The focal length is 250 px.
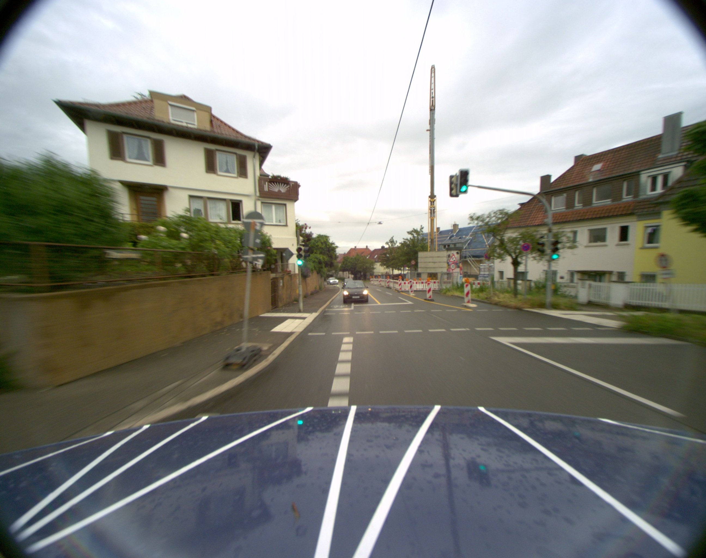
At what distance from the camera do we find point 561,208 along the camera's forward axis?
21834 mm

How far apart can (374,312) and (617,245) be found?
17.6m

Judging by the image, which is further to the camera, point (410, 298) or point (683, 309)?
point (410, 298)

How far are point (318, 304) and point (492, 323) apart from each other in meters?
9.94

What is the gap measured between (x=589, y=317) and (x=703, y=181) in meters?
5.38

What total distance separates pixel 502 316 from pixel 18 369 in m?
12.8

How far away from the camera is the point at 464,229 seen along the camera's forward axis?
44.1m

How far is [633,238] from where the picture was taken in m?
15.8

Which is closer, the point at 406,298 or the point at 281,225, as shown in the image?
the point at 281,225

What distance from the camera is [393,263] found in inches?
1632

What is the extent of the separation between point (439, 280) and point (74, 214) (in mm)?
27879

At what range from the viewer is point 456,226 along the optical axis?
146 ft

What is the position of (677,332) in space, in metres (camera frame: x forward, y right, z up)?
(6.01, 7.84, -1.23)

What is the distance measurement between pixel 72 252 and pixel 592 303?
18.9 m

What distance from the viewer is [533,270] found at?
2087 cm

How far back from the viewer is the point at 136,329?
4.56 metres

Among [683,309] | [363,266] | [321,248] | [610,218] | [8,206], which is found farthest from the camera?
[363,266]

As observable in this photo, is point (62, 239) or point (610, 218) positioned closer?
point (62, 239)

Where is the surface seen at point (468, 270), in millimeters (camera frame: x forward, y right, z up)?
(38518, 17686, 1689)

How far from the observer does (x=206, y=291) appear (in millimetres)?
6611

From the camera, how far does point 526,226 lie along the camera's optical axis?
20.8 metres

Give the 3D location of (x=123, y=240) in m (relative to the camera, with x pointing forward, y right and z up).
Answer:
(4.58, -4.26, 0.76)

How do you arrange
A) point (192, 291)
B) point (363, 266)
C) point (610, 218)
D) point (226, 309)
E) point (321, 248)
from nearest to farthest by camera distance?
1. point (192, 291)
2. point (226, 309)
3. point (610, 218)
4. point (321, 248)
5. point (363, 266)
